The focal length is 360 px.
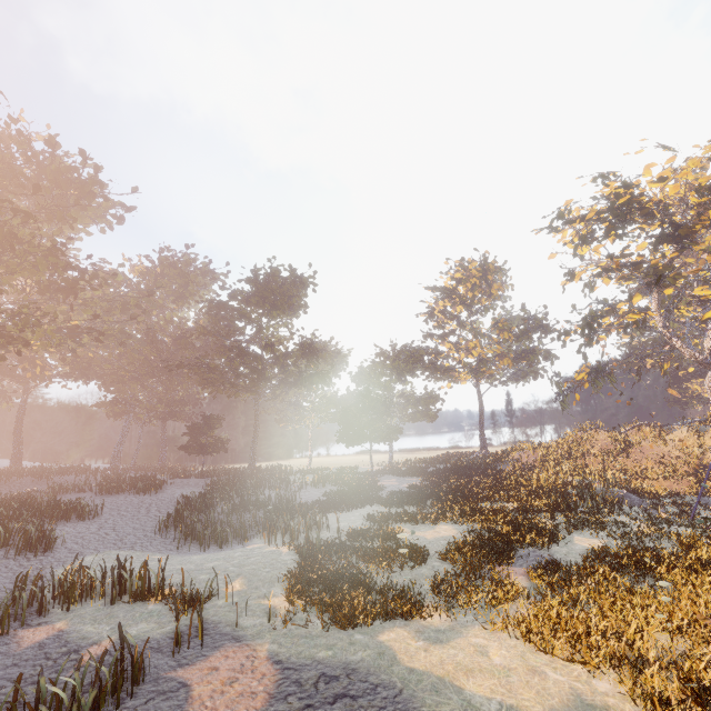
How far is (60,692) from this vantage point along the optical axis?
20.0 feet

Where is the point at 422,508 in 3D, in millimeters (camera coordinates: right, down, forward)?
(4130, 9386, 21844)

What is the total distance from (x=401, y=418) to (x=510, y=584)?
4144 cm

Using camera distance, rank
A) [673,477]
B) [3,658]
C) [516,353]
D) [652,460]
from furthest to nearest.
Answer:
[516,353] > [652,460] > [673,477] > [3,658]

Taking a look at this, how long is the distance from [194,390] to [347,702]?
61.0m

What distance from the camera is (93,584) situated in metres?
11.7

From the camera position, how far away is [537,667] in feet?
24.6

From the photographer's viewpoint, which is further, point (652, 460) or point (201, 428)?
point (201, 428)

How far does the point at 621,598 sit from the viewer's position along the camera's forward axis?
984 cm

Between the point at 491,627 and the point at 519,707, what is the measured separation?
9.24 ft

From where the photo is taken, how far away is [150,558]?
1688 centimetres

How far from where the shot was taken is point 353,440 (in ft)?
115

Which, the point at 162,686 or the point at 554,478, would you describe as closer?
the point at 162,686

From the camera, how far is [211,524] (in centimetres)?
2100

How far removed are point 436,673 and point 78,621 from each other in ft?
33.3

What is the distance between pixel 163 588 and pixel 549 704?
36.2ft

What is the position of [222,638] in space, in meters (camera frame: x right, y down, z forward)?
(-3.39, 7.22, 9.08)

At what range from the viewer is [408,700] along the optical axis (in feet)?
22.1

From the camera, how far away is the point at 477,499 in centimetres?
2186

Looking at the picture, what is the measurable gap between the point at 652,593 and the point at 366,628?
8.04 metres

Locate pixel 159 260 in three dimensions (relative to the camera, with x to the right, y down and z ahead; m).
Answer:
(-28.87, -13.99, 52.34)

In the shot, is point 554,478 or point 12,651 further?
point 554,478

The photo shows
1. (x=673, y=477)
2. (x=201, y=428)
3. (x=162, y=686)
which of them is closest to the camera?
(x=162, y=686)
